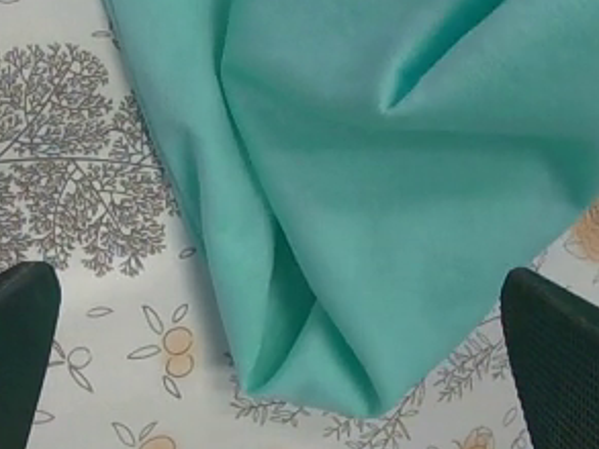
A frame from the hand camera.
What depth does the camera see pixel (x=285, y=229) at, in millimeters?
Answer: 243
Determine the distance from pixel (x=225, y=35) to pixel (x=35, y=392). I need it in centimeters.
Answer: 13.4
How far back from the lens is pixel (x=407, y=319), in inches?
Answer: 9.7
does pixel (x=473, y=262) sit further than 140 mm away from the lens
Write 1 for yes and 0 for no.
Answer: 1
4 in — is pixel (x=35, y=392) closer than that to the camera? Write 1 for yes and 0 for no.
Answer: 0
